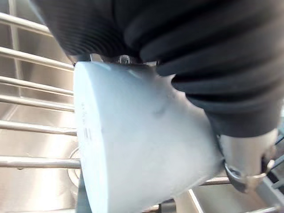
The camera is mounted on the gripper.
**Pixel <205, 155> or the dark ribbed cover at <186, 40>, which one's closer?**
The dark ribbed cover at <186, 40>.

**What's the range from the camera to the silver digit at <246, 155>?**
Around 7.1 cm.

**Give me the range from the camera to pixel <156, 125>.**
Around 6.3 cm.

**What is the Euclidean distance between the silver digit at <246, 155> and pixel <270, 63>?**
Around 4.8 cm.

